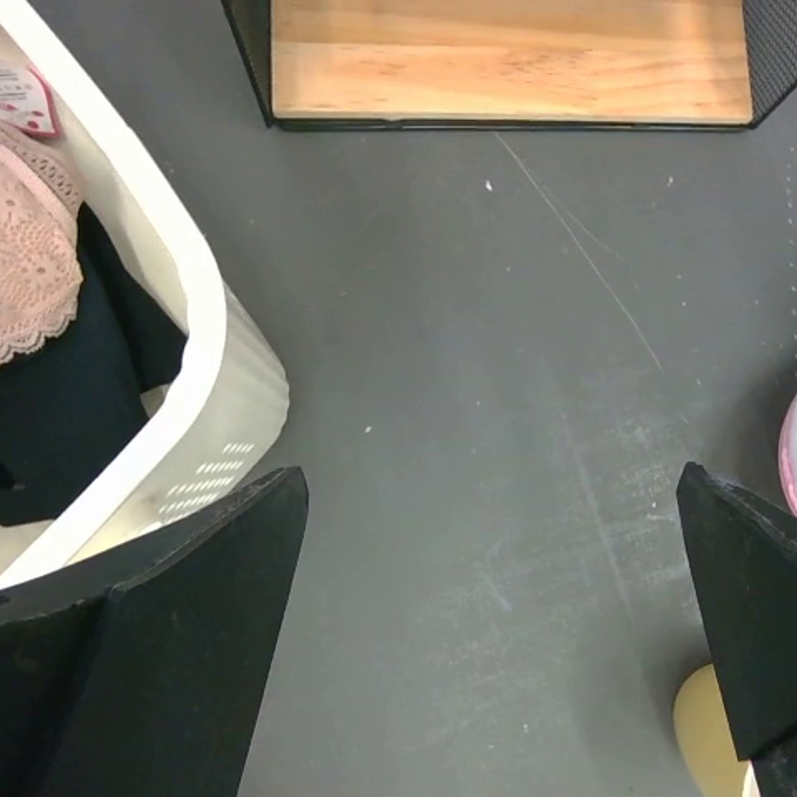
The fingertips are 219 mm off the table.
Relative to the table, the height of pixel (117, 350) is 46 mm.
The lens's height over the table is 368 mm.
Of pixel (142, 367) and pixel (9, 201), pixel (142, 367) is lower.
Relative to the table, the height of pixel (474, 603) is 0 mm.
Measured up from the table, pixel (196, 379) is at 197 mm.
